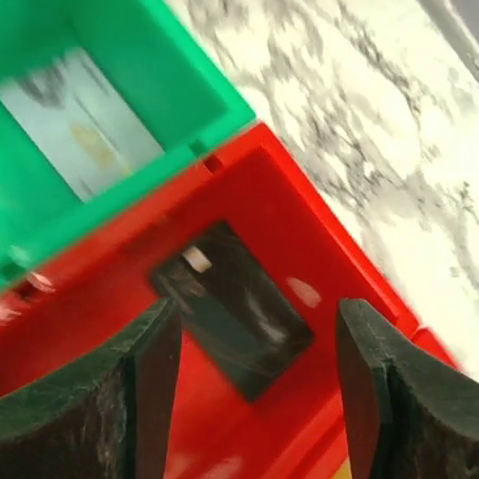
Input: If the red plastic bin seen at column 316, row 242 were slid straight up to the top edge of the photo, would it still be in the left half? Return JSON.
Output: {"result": "no"}
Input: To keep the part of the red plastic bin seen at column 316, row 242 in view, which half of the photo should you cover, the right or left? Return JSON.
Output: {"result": "left"}
